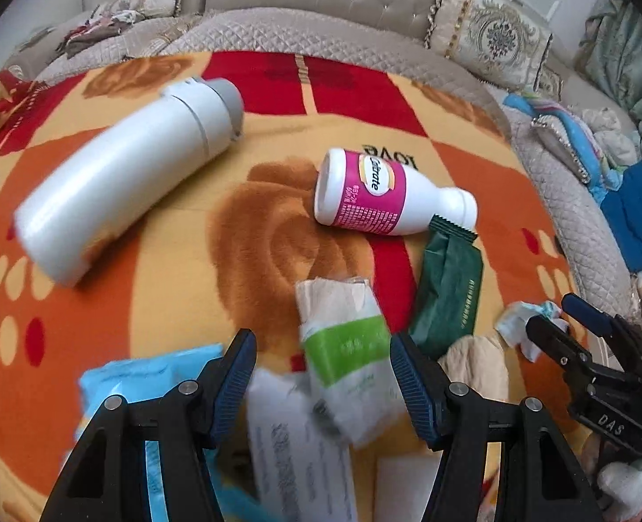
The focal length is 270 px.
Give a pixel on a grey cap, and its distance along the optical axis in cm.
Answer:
(229, 105), 15.6 cm

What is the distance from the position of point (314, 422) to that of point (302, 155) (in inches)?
7.36

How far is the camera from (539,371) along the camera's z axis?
0.520ft

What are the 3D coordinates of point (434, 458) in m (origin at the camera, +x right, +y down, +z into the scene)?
(0.067, 0.115, 0.119)

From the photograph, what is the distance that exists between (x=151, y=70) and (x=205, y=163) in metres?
0.271

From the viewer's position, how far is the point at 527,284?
0.197 m

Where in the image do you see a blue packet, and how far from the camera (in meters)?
[149, 375], 0.098 meters

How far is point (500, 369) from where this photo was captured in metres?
0.103

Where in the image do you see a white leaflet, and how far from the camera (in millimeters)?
[299,459], 97 millimeters

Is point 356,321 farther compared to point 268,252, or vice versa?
point 268,252

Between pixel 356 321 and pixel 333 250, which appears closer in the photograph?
pixel 356 321

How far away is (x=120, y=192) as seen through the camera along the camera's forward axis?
0.116 m

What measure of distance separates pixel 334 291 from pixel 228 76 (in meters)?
0.295

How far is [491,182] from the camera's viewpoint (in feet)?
0.839

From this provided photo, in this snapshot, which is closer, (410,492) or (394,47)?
(410,492)

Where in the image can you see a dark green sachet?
(449,295)

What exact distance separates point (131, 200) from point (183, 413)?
122 mm

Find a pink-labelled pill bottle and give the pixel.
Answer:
(379, 192)

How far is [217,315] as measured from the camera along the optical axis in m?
0.140

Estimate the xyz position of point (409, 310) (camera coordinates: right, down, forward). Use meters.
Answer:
(0.055, 0.031, 0.163)

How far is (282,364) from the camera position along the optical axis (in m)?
0.135

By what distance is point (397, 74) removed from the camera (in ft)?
2.348
